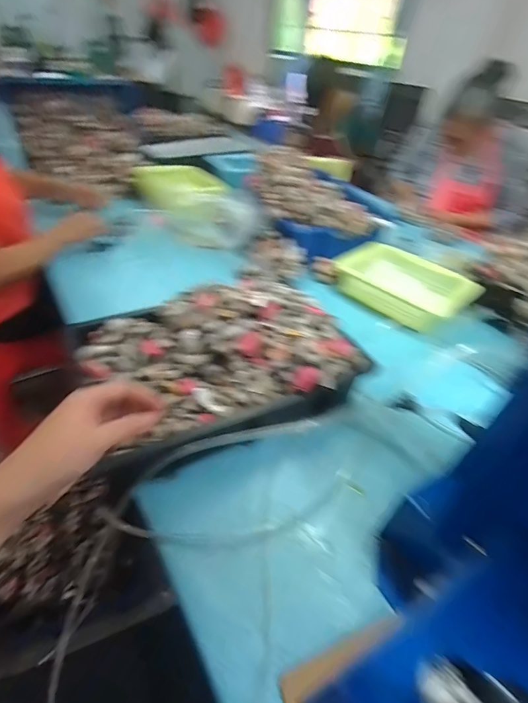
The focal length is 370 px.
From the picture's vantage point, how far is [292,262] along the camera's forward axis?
0.987 m

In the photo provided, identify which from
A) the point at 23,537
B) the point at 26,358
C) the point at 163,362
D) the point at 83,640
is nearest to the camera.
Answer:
the point at 163,362

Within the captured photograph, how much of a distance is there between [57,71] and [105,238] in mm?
1723

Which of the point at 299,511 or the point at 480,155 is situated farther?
the point at 480,155

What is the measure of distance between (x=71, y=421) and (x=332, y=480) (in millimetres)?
372

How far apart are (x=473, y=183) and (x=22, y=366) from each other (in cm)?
203.4

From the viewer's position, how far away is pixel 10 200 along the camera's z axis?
1.309 m

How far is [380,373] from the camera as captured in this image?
24.76 inches

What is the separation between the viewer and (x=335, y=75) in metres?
1.805

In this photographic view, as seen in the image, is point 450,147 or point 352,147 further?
point 352,147

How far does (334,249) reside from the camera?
1.006m

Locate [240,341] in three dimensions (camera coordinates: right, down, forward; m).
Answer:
(-0.039, -0.016, 0.613)

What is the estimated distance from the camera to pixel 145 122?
1620mm

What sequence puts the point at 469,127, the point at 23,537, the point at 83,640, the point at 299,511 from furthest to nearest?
1. the point at 469,127
2. the point at 23,537
3. the point at 83,640
4. the point at 299,511

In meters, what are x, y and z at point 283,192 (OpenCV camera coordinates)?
(0.055, -0.447, 1.064)

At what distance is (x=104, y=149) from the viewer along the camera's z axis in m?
1.467

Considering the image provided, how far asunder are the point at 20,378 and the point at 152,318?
1.325 metres

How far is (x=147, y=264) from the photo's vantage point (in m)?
1.163

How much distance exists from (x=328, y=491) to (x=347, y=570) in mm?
106

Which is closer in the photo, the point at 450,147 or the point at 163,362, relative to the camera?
the point at 163,362

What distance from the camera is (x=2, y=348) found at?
1511 mm

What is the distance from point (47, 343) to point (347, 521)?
1.562 meters

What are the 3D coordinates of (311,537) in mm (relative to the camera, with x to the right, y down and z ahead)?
(63, 249, 485)
